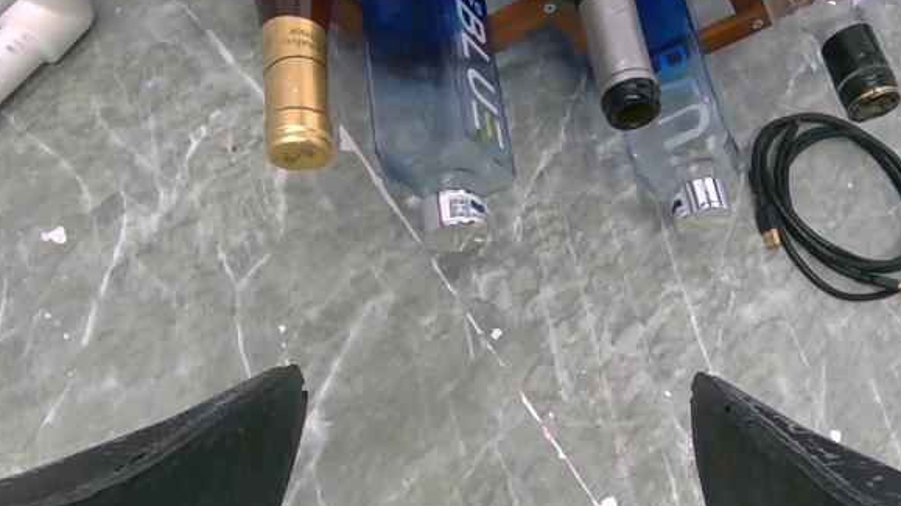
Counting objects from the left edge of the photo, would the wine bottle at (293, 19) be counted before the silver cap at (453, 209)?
Yes

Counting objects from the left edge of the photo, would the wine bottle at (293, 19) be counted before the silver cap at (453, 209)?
Yes

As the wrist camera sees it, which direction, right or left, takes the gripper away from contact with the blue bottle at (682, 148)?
Left

